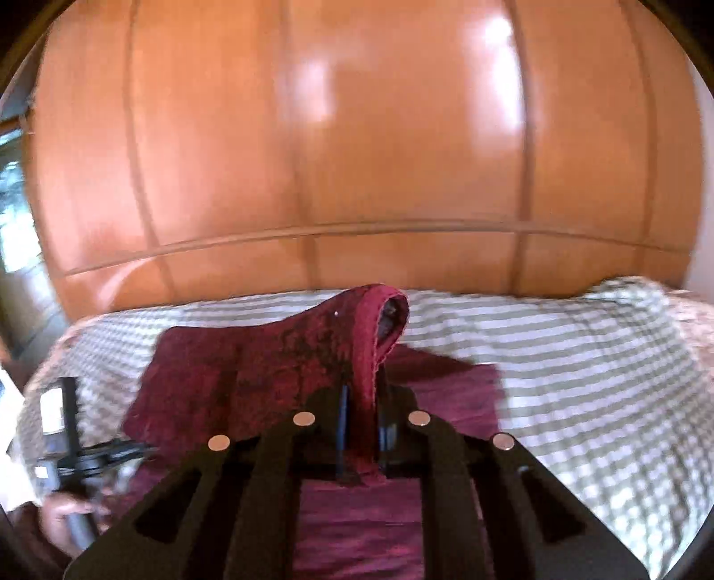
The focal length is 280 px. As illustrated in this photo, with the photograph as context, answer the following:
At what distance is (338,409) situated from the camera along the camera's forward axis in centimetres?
8.3

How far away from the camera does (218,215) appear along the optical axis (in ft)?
1.569

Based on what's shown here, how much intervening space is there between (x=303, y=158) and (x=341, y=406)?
432mm

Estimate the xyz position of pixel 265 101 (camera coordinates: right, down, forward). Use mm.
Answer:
(-143, -326, 348)

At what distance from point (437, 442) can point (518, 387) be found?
31.1cm

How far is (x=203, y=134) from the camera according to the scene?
37.9 cm

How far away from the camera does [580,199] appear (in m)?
0.365

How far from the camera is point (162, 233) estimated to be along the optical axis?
1.643 ft

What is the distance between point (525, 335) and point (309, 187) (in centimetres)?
42.8

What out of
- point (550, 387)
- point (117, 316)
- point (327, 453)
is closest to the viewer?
point (327, 453)

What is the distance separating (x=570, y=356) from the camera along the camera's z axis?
1.044 ft

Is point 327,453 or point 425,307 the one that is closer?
point 327,453

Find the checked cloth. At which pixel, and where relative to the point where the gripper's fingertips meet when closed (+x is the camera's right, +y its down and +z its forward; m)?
(580, 357), offset (0.349, 0.051, 0.181)

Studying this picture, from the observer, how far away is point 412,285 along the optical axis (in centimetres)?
52.7

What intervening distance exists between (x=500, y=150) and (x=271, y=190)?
402 millimetres

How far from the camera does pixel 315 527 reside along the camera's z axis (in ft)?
0.577

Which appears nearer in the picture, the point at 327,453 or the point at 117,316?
the point at 327,453

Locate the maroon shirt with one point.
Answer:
(277, 370)

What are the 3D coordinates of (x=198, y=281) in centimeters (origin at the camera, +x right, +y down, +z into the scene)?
(-35.9, -4.5, 56.9)
